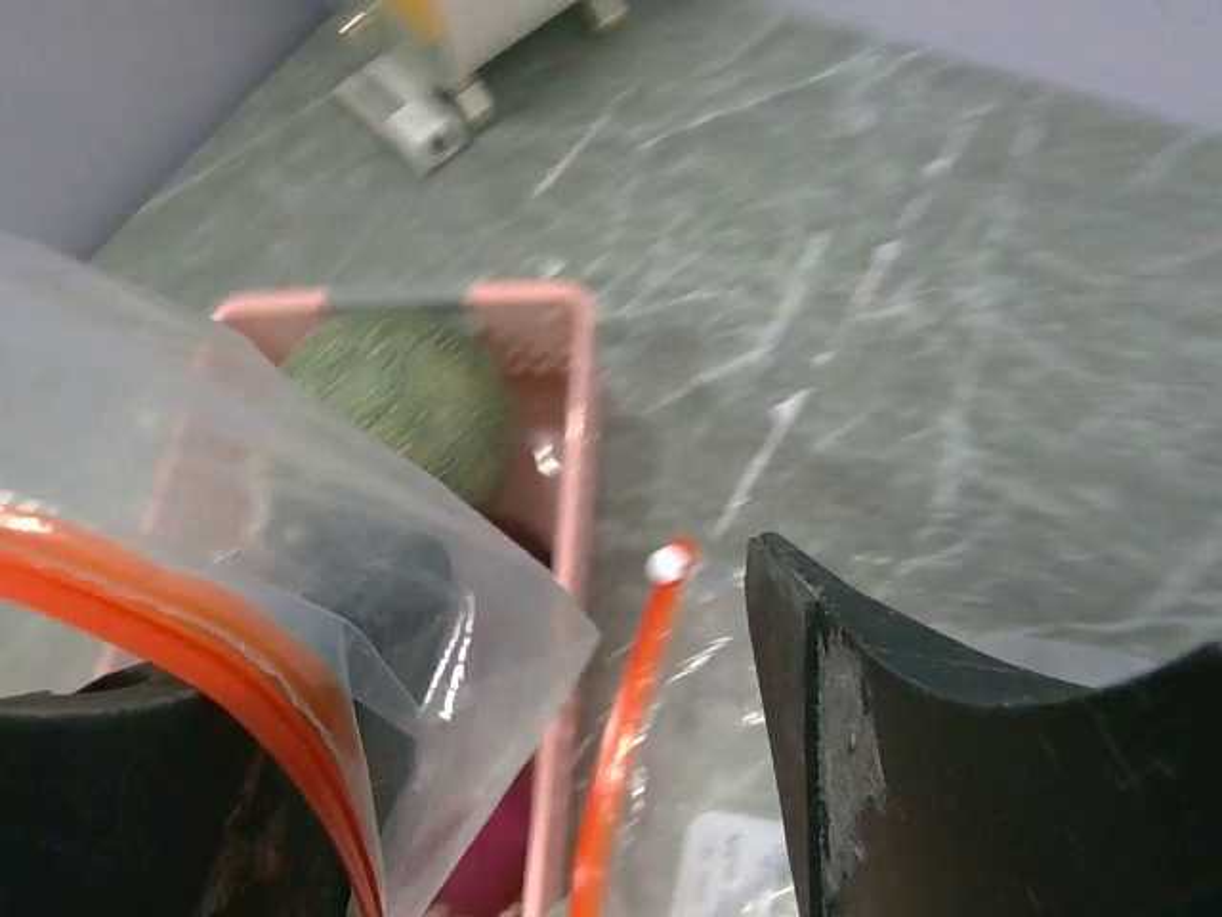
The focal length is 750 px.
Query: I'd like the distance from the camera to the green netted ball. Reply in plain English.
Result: That's 329mm.
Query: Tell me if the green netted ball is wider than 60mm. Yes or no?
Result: yes
